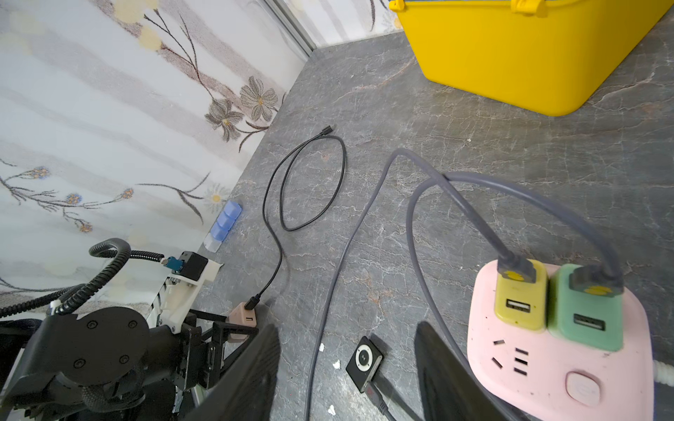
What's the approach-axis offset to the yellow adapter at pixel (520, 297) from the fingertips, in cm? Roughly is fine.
5 cm
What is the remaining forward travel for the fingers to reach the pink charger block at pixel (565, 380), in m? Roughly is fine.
0.03 m
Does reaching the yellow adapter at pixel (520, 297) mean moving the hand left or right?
Right
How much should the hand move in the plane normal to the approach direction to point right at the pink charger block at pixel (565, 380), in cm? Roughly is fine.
14 cm right, 8 cm down
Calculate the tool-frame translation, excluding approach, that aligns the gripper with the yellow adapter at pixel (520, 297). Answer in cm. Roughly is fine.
11 cm right, 3 cm down
